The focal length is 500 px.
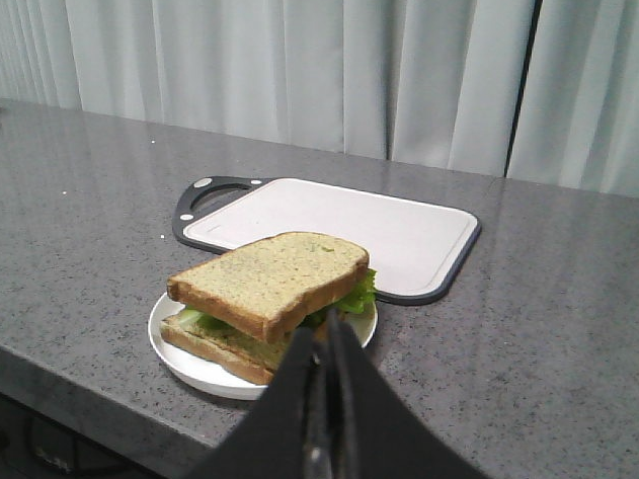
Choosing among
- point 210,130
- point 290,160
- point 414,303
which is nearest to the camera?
point 414,303

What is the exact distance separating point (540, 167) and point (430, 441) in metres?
0.781

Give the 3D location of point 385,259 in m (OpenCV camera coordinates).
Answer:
(0.069, 0.021, 0.525)

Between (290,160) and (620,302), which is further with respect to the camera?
(290,160)

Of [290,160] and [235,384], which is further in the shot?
[290,160]

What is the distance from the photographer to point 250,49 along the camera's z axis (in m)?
0.906

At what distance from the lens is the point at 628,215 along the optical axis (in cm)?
66.4

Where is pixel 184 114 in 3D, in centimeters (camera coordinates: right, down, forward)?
(-28.3, -26.2, 104.4)

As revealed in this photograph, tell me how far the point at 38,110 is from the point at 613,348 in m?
1.243

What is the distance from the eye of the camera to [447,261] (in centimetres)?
52.3

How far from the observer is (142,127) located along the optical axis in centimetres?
105.9

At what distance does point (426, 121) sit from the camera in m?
0.822

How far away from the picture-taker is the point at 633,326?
0.438 meters

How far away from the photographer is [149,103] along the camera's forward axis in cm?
107.6

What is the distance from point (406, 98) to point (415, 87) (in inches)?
0.90

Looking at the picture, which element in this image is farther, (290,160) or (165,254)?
(290,160)

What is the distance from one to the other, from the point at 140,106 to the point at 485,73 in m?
0.732

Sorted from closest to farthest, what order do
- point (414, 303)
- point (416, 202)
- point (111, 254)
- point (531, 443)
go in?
point (531, 443)
point (414, 303)
point (111, 254)
point (416, 202)

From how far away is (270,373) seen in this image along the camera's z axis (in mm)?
346

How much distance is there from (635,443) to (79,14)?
119.6 centimetres

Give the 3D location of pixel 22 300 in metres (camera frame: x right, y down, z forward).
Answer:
(-0.271, 0.055, 0.459)

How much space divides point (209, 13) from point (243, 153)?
0.271 metres

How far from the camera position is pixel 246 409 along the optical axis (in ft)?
1.127
